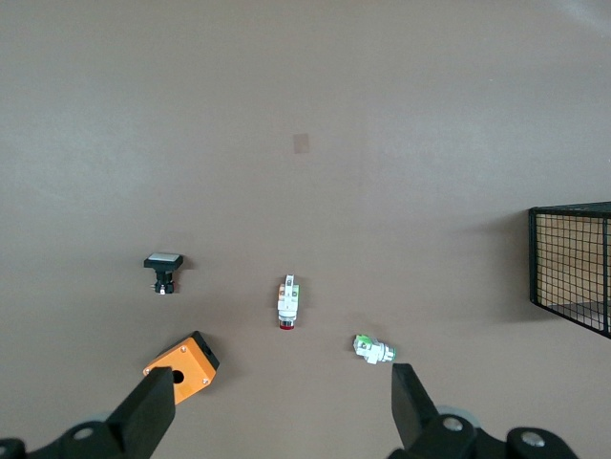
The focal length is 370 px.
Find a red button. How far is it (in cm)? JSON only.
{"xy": [287, 303], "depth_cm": 56.4}
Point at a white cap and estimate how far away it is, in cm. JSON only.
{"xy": [163, 268], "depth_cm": 55.9}
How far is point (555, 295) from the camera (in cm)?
56.2
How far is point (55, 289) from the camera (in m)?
0.594
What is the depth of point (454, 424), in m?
0.104
